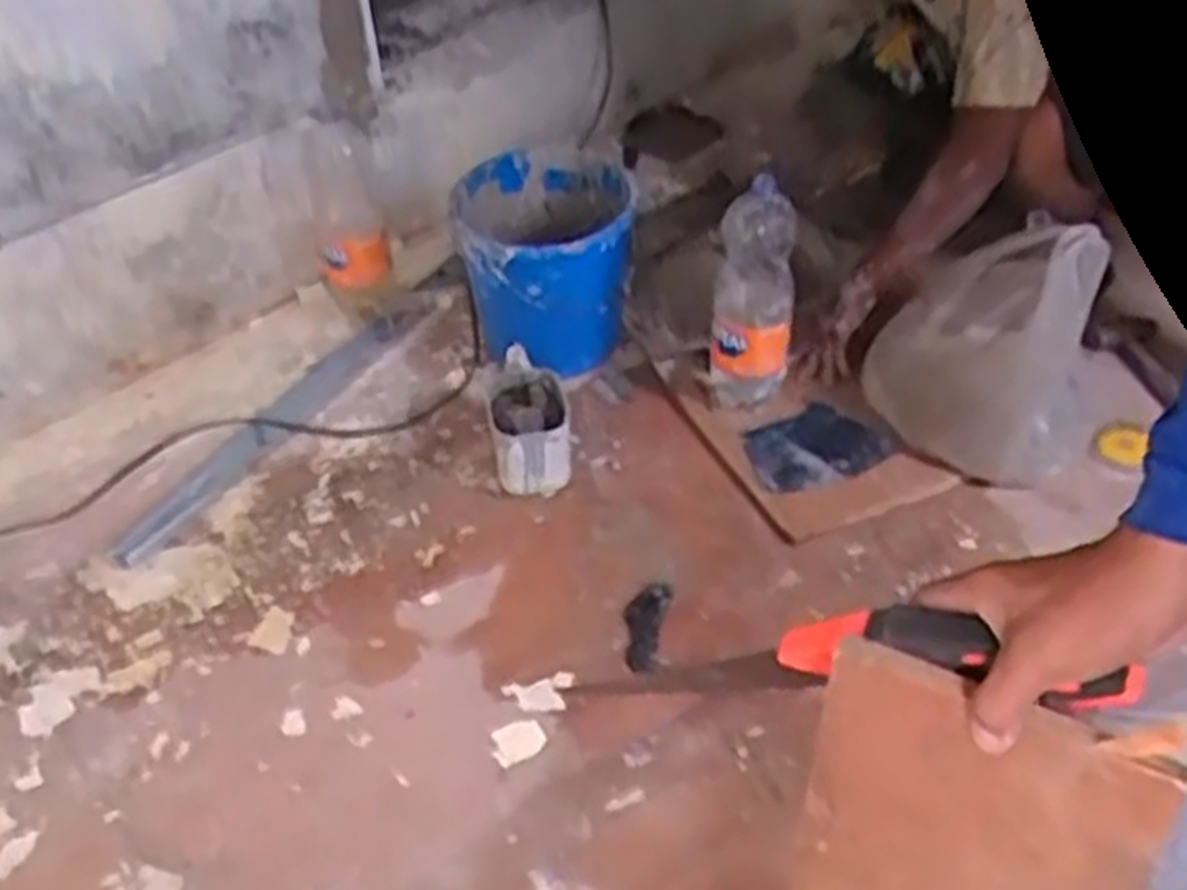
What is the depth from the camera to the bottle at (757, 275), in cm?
160.2
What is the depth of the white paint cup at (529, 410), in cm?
162.3
